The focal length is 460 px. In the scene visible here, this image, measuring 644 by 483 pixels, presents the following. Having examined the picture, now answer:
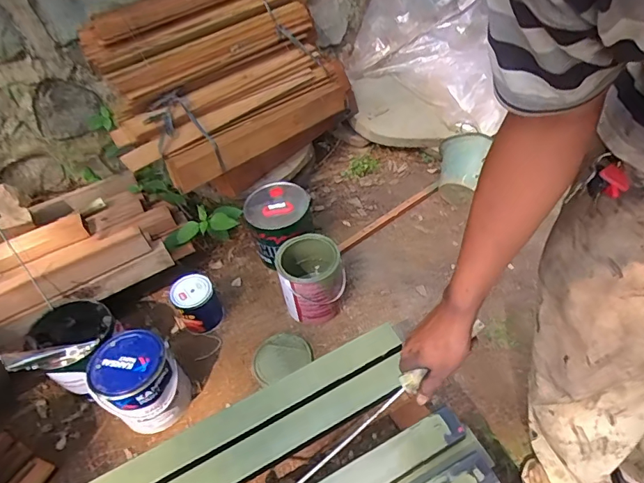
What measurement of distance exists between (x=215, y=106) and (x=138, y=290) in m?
0.57

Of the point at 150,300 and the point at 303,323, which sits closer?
the point at 303,323

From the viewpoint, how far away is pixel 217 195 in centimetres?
145.2

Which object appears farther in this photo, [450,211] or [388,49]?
[388,49]

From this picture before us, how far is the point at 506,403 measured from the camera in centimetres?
103.1

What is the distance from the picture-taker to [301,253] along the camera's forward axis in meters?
1.25

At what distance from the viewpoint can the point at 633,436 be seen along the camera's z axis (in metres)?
0.69

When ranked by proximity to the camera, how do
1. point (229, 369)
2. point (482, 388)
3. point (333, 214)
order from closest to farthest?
point (482, 388) → point (229, 369) → point (333, 214)

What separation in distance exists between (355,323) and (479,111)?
89.9cm

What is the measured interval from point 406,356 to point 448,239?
0.90m

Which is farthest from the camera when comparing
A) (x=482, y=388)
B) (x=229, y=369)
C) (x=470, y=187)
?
(x=470, y=187)

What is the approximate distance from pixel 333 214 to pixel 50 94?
895mm

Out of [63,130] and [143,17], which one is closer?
[143,17]

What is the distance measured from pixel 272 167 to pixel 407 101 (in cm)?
63.1

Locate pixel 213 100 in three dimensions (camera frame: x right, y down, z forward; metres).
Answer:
(-0.305, -0.399, 1.315)

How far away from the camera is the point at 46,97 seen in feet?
4.48

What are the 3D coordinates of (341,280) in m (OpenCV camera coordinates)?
(0.054, 0.104, 1.222)

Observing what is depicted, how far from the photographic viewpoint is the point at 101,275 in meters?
1.20

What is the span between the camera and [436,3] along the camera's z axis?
191.9 centimetres

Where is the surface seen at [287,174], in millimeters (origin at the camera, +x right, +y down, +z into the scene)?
(-108, -213, 1454)

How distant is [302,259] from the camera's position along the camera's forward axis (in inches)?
50.12

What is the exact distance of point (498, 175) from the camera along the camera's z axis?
45.7cm

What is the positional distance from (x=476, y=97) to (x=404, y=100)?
0.28 m
